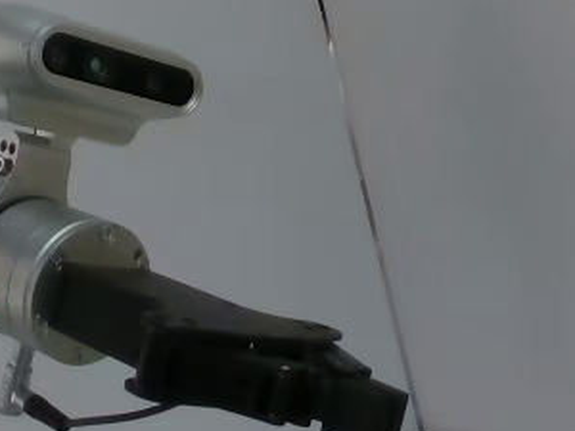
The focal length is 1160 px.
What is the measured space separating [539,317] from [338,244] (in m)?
0.211

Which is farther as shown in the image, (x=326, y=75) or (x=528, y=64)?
(x=326, y=75)

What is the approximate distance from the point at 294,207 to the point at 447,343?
166 millimetres

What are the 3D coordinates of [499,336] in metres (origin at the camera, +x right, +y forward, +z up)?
(0.157, 0.863, -0.089)

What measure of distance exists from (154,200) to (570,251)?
32.1 cm

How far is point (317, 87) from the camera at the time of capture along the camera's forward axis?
96.7 centimetres

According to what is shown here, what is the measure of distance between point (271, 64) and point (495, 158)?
0.730 feet

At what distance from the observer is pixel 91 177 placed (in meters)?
0.880

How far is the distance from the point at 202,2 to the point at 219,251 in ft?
0.654

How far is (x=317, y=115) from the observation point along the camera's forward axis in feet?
3.172

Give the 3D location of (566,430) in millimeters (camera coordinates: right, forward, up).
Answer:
(195, 819, -150)

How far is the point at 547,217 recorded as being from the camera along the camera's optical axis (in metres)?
0.784

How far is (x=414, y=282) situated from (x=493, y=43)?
23.7 centimetres

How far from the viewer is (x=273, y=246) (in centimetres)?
94.7

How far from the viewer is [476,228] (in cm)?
86.0

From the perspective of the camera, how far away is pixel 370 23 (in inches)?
36.13

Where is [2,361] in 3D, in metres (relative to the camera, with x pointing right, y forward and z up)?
(-0.208, 0.850, -0.106)

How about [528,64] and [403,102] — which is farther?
[403,102]

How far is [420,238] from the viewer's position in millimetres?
928

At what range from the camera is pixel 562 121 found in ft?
2.455

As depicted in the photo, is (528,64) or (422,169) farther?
(422,169)
